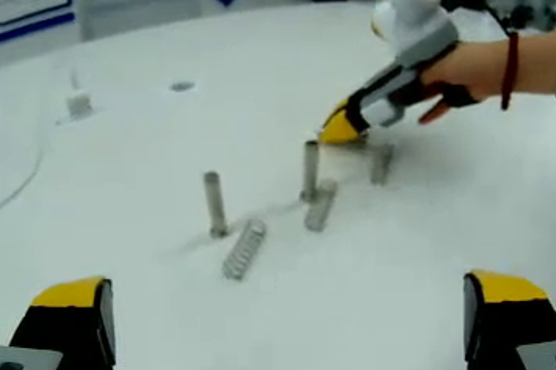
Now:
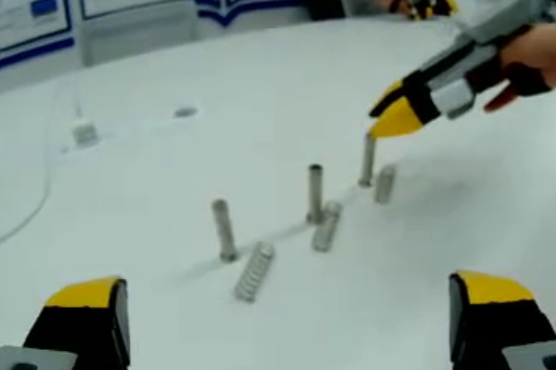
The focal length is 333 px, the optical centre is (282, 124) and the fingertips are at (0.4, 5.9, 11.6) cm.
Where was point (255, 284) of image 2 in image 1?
[246, 262]
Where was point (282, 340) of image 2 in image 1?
[272, 322]
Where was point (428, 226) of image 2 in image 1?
[424, 211]
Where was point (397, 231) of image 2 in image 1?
[392, 214]
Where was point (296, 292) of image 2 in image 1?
[288, 271]
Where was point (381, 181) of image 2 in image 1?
[377, 161]
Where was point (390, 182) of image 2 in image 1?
[387, 163]
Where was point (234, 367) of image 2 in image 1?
[221, 348]
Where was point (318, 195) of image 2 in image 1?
[313, 172]
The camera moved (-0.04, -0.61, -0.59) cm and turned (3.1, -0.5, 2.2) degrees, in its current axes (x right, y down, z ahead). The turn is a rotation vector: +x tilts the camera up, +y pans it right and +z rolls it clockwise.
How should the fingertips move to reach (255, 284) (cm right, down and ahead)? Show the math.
Match in image 1: (246, 262)
Lens distortion: too large to triangulate
Depth: about 23.0 cm
Right of the camera: about -2.1 cm
Down from the camera: about 12.1 cm
Offset = (right, down, depth) - fingertips = (-2.1, 12.1, 23.0) - (0.4, 5.9, 11.6) = (-2.5, 6.2, 11.4) cm
Between the fingers? no
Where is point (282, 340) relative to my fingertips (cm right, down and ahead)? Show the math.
Match in image 1: (272, 322)
Lens distortion: too large to triangulate
Depth: about 18.8 cm
Right of the camera: about 0.0 cm
Down from the camera: about 14.4 cm
Offset = (right, down, depth) - fingertips = (0.0, 14.4, 18.8) - (0.4, 5.9, 11.6) = (-0.4, 8.5, 7.2) cm
Between the fingers? no
